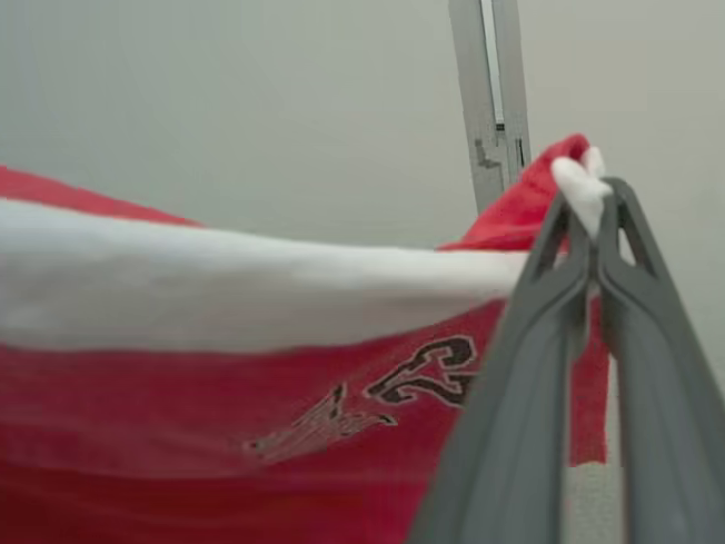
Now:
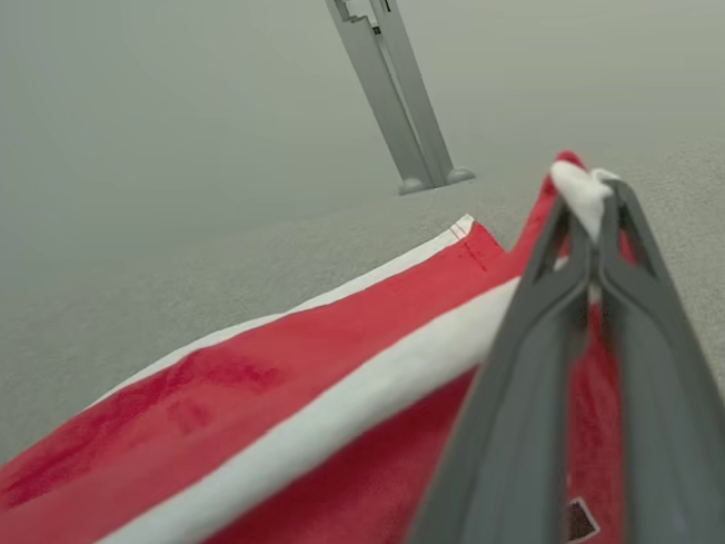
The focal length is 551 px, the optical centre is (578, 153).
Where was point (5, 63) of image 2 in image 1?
[177, 137]
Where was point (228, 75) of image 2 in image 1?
[361, 188]
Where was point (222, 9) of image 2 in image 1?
[374, 131]
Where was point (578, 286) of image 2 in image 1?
on the gripper
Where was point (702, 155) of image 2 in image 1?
out of view
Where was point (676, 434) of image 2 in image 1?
on the gripper
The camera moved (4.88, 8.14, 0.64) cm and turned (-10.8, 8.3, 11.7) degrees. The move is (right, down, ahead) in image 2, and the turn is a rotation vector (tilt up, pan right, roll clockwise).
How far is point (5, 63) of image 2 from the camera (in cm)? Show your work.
Match in image 1: (177, 137)
Lens distortion: too large to triangulate
Estimated depth ≈ 65.4 cm
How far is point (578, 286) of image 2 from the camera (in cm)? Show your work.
Match in image 1: it moves with the camera, so can't triangulate
Estimated depth ≈ 8.1 cm
